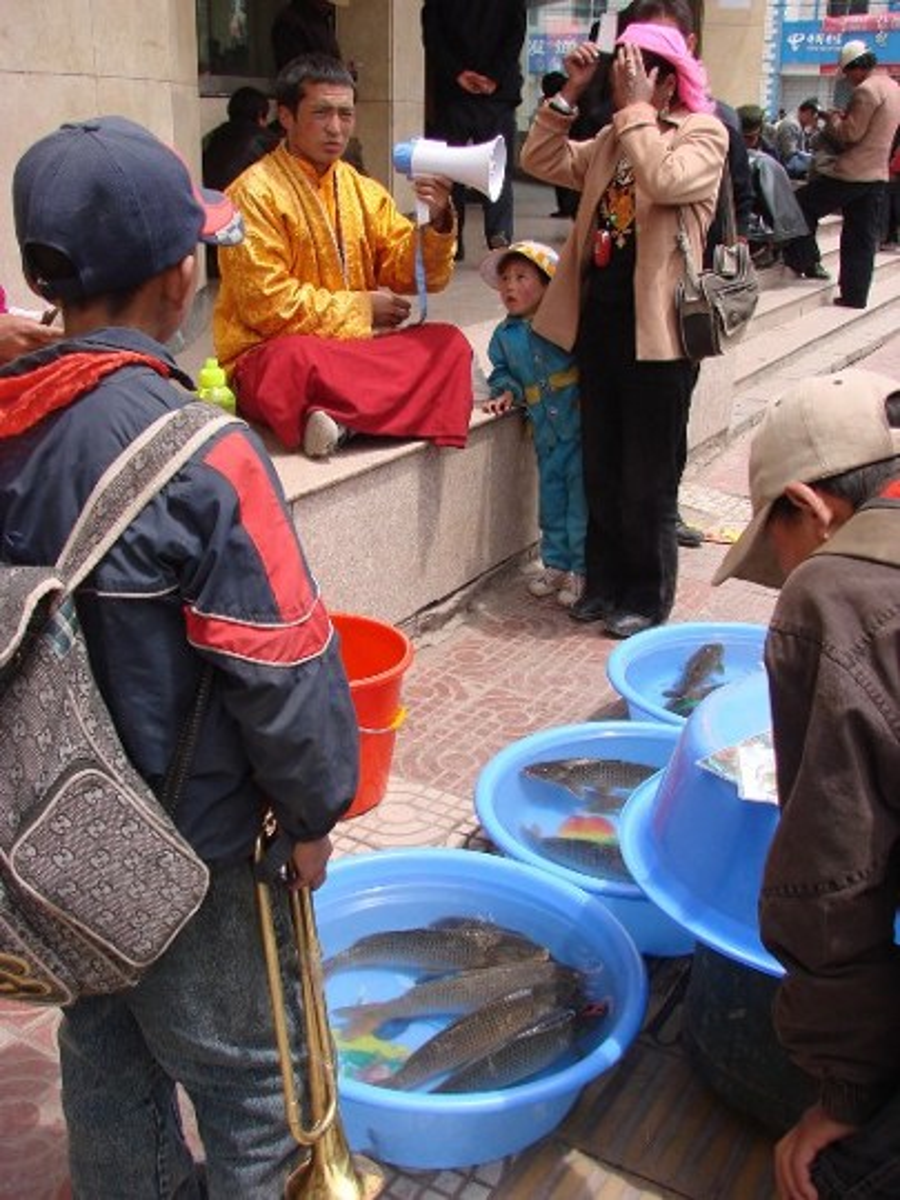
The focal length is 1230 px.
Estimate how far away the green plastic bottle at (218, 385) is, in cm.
407.8
